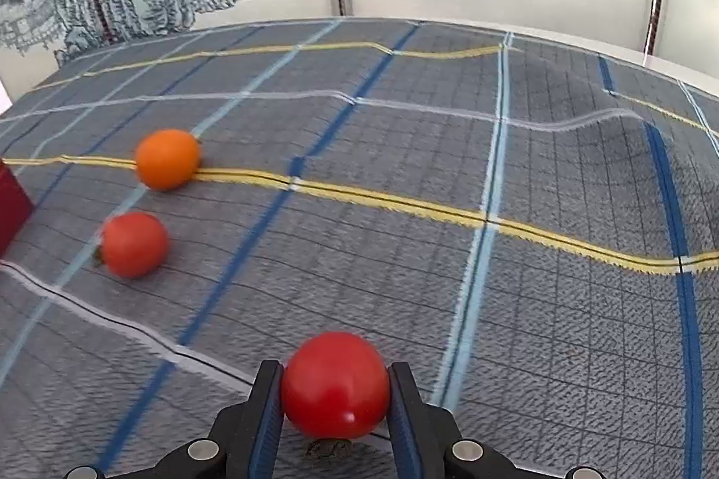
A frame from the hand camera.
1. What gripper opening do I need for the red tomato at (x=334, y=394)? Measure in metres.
0.030
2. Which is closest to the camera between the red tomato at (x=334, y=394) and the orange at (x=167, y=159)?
red tomato
